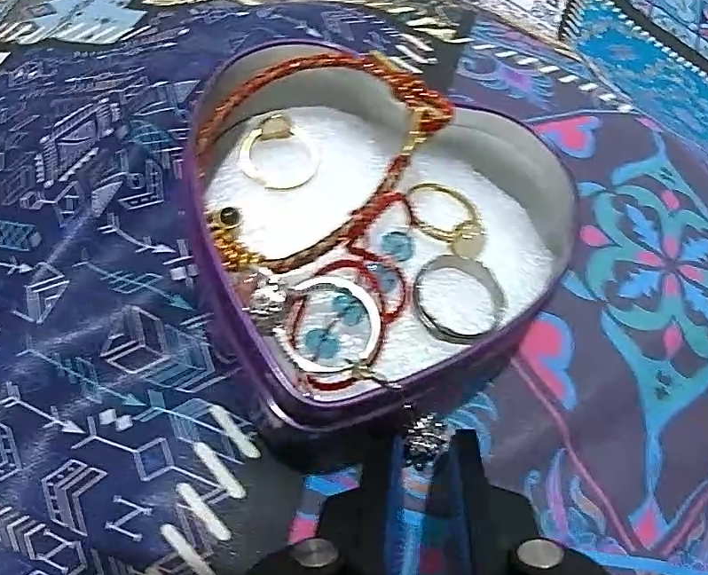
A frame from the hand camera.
Report the depth value at the bed at [66, 237]. Reply in plain English.
Its depth is about 131 millimeters.
Which is nearest the camera out of point [514, 255] and point [192, 101]? Reply in plain English.
That would be point [514, 255].
Estimate depth: the heart-shaped tin at [332, 401]. Reply in plain English.
The depth is 105 millimeters.
What distance separates the bed at [66, 237] from the heart-shaped tin at [332, 401]? Reply in plain English.
Best guess: 86 millimeters.
